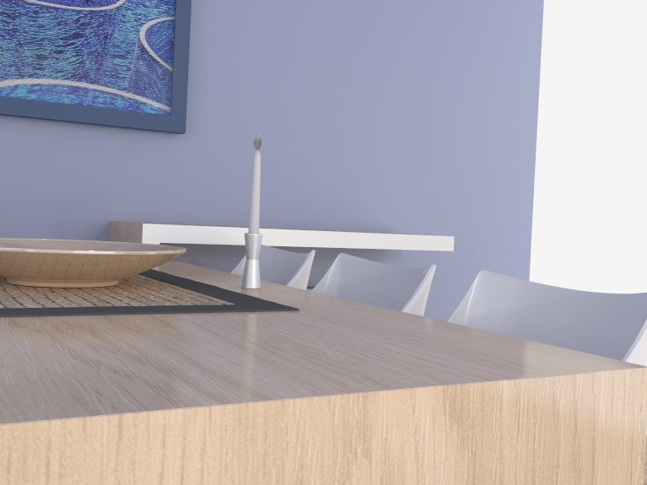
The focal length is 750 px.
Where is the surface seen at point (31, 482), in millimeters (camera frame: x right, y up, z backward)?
(-216, -178, -567)

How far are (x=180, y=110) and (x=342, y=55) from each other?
0.82m

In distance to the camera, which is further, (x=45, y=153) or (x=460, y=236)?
(x=460, y=236)

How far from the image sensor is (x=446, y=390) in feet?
2.45

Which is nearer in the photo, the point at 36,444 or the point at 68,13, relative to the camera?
the point at 36,444

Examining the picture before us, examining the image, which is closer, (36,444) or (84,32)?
(36,444)

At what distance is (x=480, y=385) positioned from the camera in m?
0.77

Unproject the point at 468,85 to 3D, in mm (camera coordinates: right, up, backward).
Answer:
(721, 780, -3682)

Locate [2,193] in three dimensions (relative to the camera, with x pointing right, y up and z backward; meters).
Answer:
(-1.14, 0.17, -2.71)

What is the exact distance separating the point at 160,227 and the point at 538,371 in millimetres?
1861

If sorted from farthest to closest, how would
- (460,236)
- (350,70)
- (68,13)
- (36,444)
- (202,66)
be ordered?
(460,236), (350,70), (202,66), (68,13), (36,444)

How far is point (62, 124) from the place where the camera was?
2.79 m

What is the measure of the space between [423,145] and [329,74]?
1.95ft

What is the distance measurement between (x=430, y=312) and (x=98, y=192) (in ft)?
5.45

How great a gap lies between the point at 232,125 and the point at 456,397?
2.49 meters

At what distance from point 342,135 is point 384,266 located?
1.51 metres

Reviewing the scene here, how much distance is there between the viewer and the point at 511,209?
3854 millimetres

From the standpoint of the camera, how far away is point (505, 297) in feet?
4.89

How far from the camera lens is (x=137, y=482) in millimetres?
604

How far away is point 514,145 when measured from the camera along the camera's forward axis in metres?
3.84

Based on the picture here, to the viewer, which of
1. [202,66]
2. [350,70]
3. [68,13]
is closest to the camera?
[68,13]

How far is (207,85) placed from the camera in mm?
3048

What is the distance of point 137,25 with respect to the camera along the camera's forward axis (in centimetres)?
284
